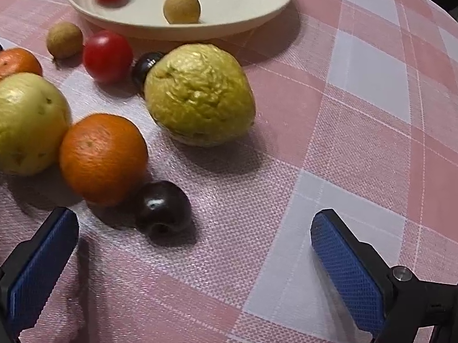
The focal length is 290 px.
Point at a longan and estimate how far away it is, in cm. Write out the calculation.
Location: (181, 7)
Edge pixels: (162, 7), (201, 7)
Size in pixels = 201 - 162 = 39 px
Physical size ≈ 2.7 cm
Depth = focal length · physical size / size in pixels = 290 · 2.7 / 39 = 20.1 cm
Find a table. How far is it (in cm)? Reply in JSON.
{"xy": [368, 90], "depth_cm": 18.3}
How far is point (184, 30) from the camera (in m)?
0.169
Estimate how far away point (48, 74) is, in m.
0.179
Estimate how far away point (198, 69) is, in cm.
12.0
